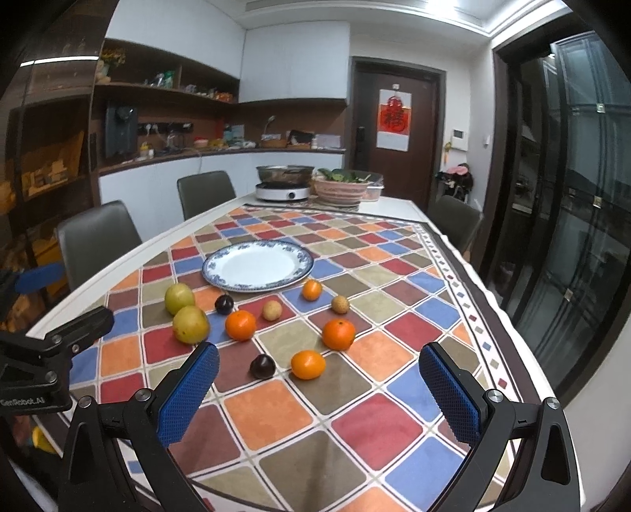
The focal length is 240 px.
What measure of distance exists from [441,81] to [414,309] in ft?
8.38

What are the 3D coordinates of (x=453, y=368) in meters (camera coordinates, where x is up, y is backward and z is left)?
(-0.039, -0.081, -0.053)

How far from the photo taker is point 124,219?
753mm

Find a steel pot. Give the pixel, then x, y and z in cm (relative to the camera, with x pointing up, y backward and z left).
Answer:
(284, 175), at (38.6, -91.3, 14.0)

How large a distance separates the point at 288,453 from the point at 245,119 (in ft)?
8.85

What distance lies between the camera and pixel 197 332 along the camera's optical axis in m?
0.26

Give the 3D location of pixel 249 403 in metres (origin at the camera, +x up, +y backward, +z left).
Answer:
(-0.131, -0.210, 0.069)

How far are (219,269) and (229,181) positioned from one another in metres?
0.93

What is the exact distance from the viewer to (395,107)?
1994mm

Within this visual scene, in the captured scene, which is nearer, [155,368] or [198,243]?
[155,368]

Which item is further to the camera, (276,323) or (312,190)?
(312,190)

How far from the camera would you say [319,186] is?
3.039 ft

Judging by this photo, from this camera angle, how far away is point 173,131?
1.41 meters

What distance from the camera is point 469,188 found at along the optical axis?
182.3 centimetres

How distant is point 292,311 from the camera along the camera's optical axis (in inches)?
13.79

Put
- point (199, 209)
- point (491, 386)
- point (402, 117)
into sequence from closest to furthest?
point (491, 386), point (199, 209), point (402, 117)

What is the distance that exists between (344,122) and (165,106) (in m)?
1.60

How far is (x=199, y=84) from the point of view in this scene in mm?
1465
